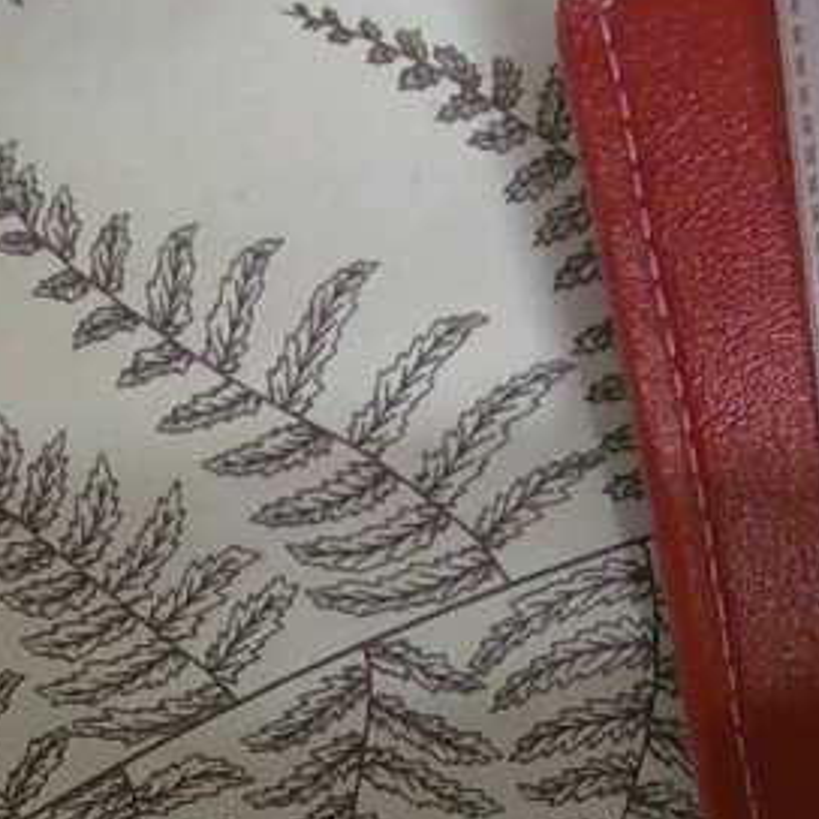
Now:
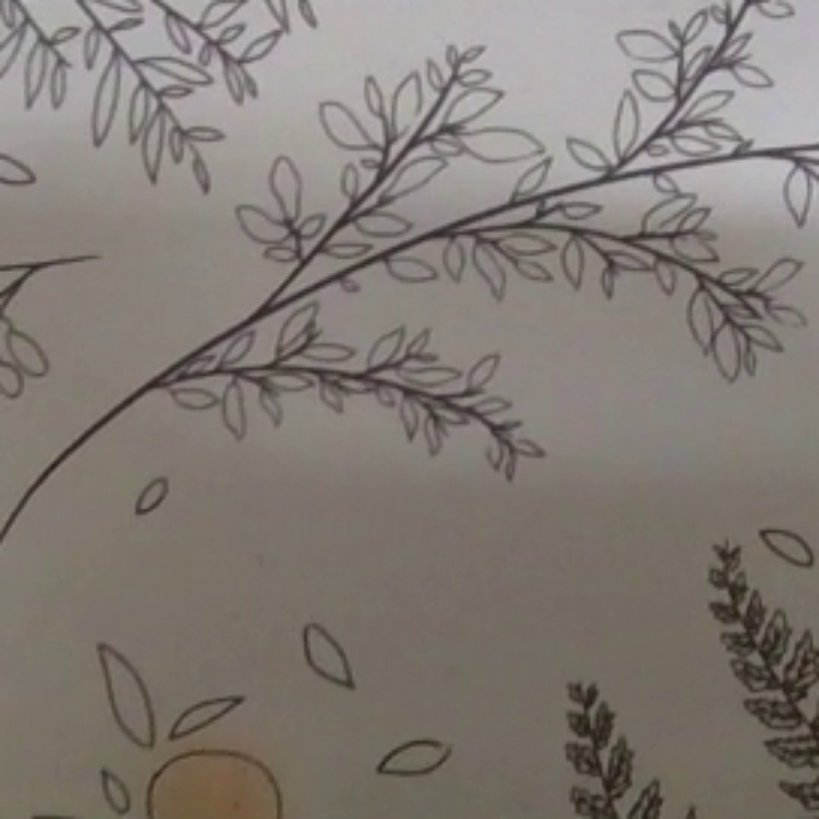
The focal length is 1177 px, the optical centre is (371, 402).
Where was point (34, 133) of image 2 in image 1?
out of view
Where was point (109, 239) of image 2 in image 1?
out of view
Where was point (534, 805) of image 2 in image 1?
out of view
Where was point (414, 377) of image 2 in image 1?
out of view
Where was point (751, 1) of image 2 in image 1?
out of view
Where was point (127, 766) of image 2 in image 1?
out of view
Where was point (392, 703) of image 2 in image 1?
out of view
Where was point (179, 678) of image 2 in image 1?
out of view
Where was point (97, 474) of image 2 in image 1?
out of view
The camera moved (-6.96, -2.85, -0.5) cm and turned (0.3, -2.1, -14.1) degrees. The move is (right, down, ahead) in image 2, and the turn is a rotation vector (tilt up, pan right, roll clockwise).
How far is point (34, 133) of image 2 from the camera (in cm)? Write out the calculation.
Same point in image 1: out of view, so can't triangulate
Depth ≈ 11.1 cm
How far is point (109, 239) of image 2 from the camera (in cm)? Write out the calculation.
Same point in image 1: out of view, so can't triangulate
Depth ≈ 11.0 cm
